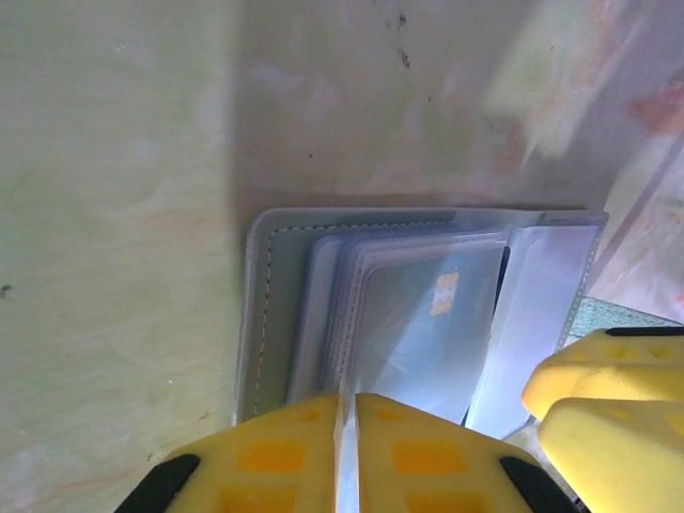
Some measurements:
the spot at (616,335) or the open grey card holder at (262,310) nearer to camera The open grey card holder at (262,310)
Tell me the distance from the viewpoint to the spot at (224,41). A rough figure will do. 62 mm
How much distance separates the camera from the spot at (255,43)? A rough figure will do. 65 mm
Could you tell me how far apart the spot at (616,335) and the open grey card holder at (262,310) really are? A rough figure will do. 121 mm
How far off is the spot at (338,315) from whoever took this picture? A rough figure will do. 84 mm
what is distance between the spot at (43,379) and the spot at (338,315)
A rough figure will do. 50 mm
